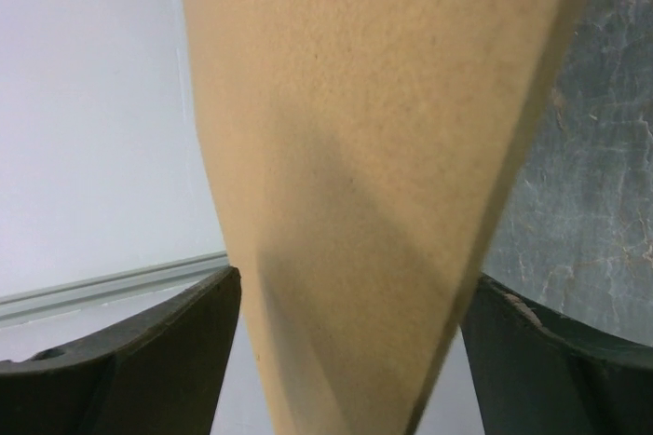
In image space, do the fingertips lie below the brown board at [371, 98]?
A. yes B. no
A
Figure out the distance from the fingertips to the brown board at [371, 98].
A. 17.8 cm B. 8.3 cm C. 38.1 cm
B
